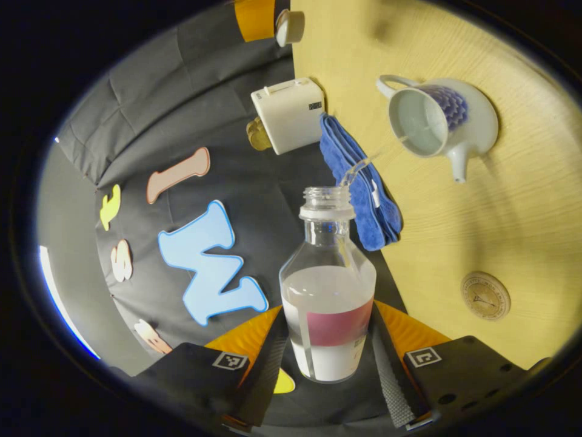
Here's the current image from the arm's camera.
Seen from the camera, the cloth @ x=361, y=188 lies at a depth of 16.3 inches.
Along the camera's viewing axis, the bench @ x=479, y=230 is 6.1 inches out.
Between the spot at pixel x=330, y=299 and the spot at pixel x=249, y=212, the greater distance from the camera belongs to the spot at pixel x=249, y=212.
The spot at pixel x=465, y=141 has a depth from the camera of 3.6 inches.
